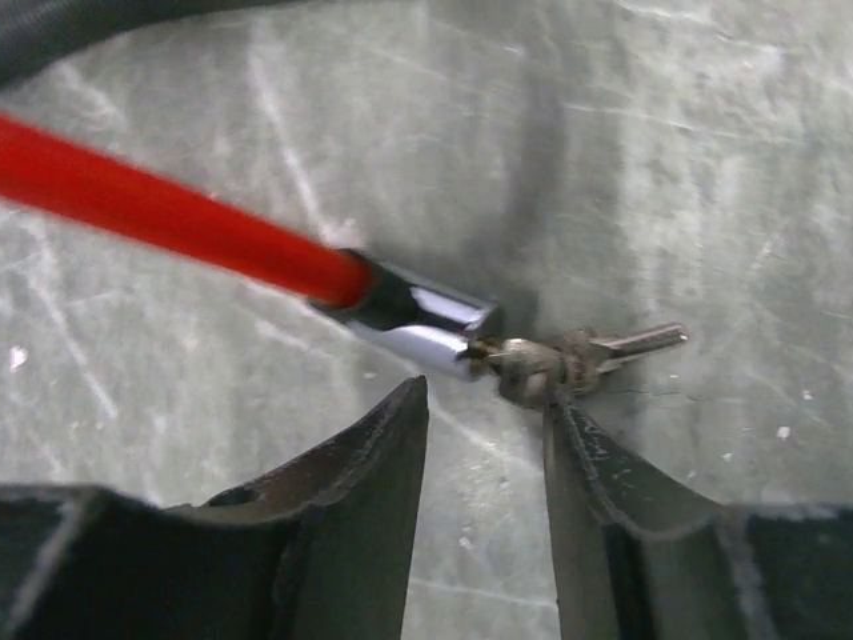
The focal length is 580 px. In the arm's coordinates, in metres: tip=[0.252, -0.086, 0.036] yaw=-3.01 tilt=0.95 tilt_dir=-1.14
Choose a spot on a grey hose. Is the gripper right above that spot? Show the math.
Grey hose: pixel (17, 34)
Spot straight below the gripper: (497, 388)
Error right in the image ≈ -0.222 m
Error up in the image ≈ 0.137 m
Image right, in the arm's axes = (cos(yaw), sin(yaw)) = (cos(-3.01), sin(-3.01)) = (-0.991, -0.131)
Image up, in the arm's axes = (-sin(yaw), cos(yaw)) = (0.131, -0.991)
Move = error right * image right + error up * image up = -0.222 * (-0.991, -0.131) + 0.137 * (0.131, -0.991) = (0.238, -0.107) m
New position = tip + move = (0.252, -0.086) + (0.238, -0.107) = (0.490, -0.193) m
Distance to move = sqrt(0.238^2 + (-0.107)^2) = 0.261 m
Lined up (within 0.02 m)? 0.261 >= 0.02, so no
